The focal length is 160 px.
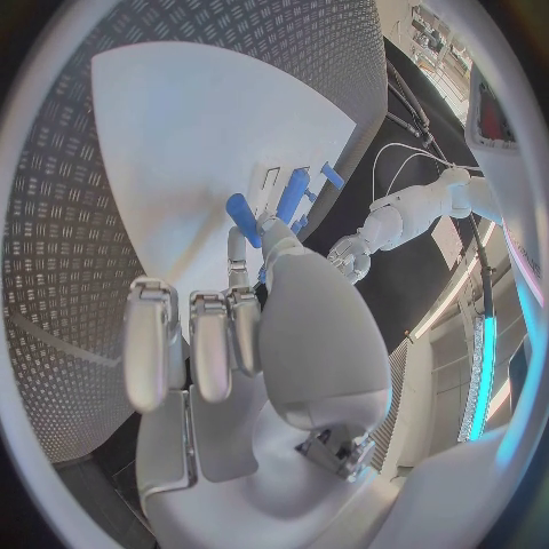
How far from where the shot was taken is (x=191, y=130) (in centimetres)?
6.6

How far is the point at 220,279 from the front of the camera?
224mm

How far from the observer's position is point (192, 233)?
120 millimetres

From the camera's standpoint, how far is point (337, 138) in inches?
8.79

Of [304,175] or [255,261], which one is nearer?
[304,175]

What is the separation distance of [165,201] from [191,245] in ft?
0.16

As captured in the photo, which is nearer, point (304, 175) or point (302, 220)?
point (304, 175)

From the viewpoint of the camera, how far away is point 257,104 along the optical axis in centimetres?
8.4

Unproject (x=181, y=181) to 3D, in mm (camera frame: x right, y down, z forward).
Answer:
(-56, -47, 82)

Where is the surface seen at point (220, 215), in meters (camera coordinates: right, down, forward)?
(-0.045, -0.043, 0.135)

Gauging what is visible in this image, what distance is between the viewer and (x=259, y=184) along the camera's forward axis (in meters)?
0.14

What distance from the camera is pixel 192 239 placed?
125 mm

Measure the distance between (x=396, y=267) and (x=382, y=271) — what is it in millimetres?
105

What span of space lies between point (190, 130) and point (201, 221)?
63 mm

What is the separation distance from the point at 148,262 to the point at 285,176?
0.472 feet

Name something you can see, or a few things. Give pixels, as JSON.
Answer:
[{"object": "small blue peg", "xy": [241, 212]}]

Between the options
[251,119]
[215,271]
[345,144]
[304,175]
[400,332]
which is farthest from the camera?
[400,332]

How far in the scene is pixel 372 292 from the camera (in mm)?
968
